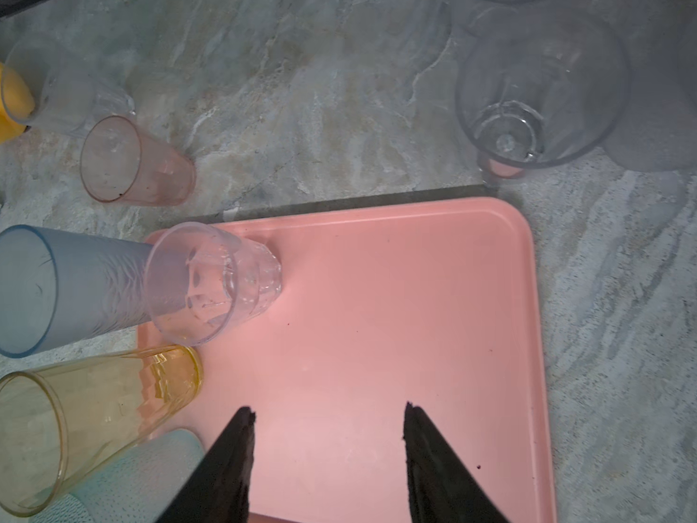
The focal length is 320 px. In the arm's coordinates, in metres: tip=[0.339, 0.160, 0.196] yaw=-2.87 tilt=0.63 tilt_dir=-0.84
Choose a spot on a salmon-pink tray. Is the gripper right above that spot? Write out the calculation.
Salmon-pink tray: at (401, 318)
Going straight down, the gripper lands at: (391, 325)
Offset right in the picture: about 0.009 m
Offset up in the picture: about 0.006 m
Picture right, in the arm's axes = (cos(yaw), sin(yaw)) = (cos(-2.87), sin(-2.87)) = (-0.963, -0.268)
Picture up, in the arm's axes = (-sin(yaw), cos(yaw)) = (0.268, -0.963)
Move = offset right * picture right + offset up * picture up = 0.009 * (-0.963, -0.268) + 0.006 * (0.268, -0.963) = (-0.007, -0.008) m
New position = tip + move = (0.339, 0.160) + (-0.007, -0.008) = (0.332, 0.152) m
Length of the move = sqrt((-0.007)^2 + (-0.008)^2) = 0.011 m
Lined up (within 0.02 m)? 0.011 < 0.02, so yes
